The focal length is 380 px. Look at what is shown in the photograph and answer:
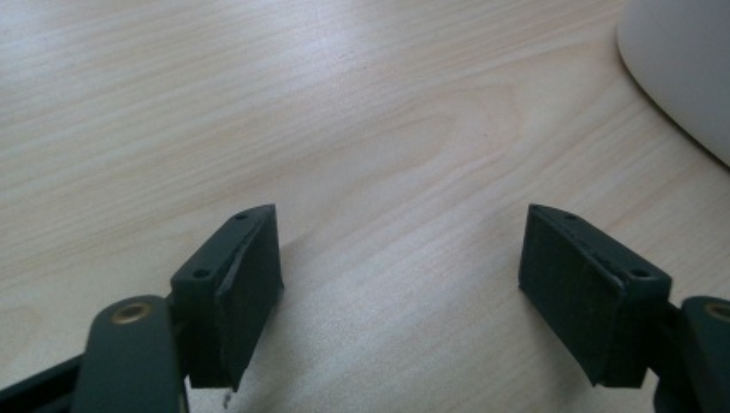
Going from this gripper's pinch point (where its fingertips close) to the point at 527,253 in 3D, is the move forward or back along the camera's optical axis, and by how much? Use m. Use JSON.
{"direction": "back", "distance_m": 0.024}

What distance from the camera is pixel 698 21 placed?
0.128 meters

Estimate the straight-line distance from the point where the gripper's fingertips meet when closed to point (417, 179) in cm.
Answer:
2.2

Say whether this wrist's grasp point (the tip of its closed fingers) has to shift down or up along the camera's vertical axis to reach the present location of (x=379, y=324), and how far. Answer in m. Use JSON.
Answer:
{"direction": "down", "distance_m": 0.024}

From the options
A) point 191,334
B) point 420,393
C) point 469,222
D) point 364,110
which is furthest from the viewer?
point 364,110

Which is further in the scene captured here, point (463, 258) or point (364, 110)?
point (364, 110)

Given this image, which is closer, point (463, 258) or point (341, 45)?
point (463, 258)

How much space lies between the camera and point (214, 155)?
5.09 inches

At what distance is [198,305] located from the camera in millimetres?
62

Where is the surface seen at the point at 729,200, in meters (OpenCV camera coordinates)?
(0.120, -0.002, 0.123)

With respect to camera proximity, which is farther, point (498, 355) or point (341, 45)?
point (341, 45)

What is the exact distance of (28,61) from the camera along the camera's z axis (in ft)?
0.497

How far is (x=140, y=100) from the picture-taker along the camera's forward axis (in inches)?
5.57

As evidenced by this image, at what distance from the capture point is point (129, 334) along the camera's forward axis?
0.056 metres

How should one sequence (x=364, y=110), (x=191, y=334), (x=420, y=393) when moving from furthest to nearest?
1. (x=364, y=110)
2. (x=420, y=393)
3. (x=191, y=334)

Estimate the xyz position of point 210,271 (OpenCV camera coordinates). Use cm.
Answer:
(-2.7, 1.1, 6.4)

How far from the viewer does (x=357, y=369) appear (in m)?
0.096

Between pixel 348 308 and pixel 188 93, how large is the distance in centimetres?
10.4

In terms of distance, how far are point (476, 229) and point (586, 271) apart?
47 mm

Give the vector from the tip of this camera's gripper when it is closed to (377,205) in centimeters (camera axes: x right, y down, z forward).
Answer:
(-0.6, -0.8, 0.6)

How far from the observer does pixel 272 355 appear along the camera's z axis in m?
0.097

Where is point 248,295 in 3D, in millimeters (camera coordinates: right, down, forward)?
(-23, 17, 73)

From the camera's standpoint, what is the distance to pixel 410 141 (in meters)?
0.133

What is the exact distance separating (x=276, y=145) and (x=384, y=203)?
0.145 feet

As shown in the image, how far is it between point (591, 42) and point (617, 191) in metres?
0.079

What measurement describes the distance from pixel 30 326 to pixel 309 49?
13.2 centimetres

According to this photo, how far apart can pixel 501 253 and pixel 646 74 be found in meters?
0.103
